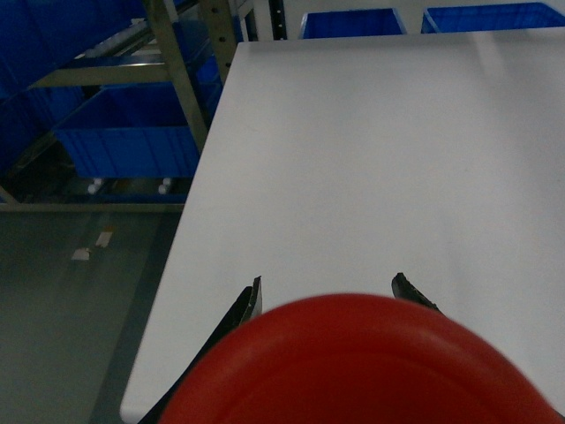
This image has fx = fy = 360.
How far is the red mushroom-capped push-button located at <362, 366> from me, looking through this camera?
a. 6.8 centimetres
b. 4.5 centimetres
a
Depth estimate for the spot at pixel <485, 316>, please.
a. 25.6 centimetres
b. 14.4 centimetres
a
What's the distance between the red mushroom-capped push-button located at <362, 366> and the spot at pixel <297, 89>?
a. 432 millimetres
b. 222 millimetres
a
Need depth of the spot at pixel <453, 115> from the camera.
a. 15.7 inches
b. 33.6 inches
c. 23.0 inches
a
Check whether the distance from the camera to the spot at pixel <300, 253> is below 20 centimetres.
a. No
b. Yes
a
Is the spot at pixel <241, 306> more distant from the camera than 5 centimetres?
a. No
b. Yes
b
